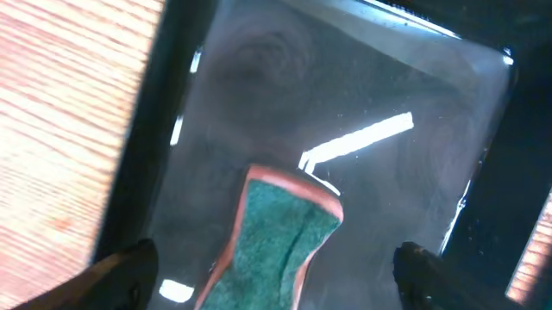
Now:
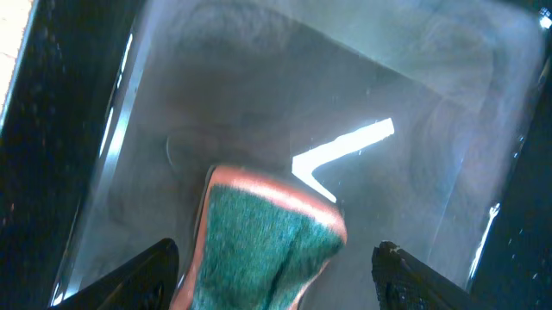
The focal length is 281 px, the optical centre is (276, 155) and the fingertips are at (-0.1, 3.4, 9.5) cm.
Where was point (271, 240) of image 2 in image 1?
[289, 219]
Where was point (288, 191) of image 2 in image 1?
[302, 184]
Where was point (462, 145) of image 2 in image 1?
[438, 152]
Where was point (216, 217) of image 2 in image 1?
[251, 201]
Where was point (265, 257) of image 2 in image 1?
[284, 230]
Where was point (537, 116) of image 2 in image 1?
[499, 132]
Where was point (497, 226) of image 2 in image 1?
[462, 217]
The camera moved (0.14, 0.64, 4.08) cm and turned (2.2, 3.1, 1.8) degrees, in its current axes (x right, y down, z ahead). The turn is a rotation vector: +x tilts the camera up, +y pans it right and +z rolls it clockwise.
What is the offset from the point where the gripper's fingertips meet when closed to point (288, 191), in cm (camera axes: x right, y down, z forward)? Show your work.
Same point in image 1: (302, 184)
Lens distortion: small
Without the rotation = (302, 184) rotated by (-2.2, -3.1, -1.8) degrees = (288, 194)
Disparity in y = 194 - 191 = 3 px, too small to triangulate
Depth by eye ~ 9.5 cm
Right of the camera = (x - centre x) * depth / focal length = (288 - 276) * 9.5 / 281 = 0.4 cm
Down from the camera = (y - centre y) * depth / focal length = (191 - 155) * 9.5 / 281 = 1.2 cm
From the fingertips = (right, down, depth) - fingertips = (0.4, 1.2, 9.5) - (-0.1, 3.4, 9.5) = (0.5, -2.2, 0.0) cm
Between the fingers? no
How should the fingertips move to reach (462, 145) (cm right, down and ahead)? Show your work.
Same point in image 1: (438, 152)
Lens distortion: small
Without the rotation = (438, 152) rotated by (-2.2, -3.1, -1.8) degrees = (418, 158)
Disparity in x = 418 - 462 = -44 px
Pixels from centre = 418 - 276 = 142 px
Depth = (focal length * move right - pixels from centre * move ahead) / disparity = (281 * 0.14 - 142 * 4.08) / (-44) = (39.34 - 579.36) / (-44) = -540.02 / (-44) = 12.3 cm
Right of the camera = (x - centre x) * depth / focal length = (462 - 276) * 12.3 / 281 = 8.1 cm
Down from the camera = (y - centre y) * depth / focal length = (145 - 155) * 12.3 / 281 = -0.4 cm
From the fingertips = (right, down, depth) - fingertips = (8.1, -0.4, 12.3) - (-0.1, 3.4, 9.5) = (8.2, -3.8, 2.8) cm
Between the fingers? no
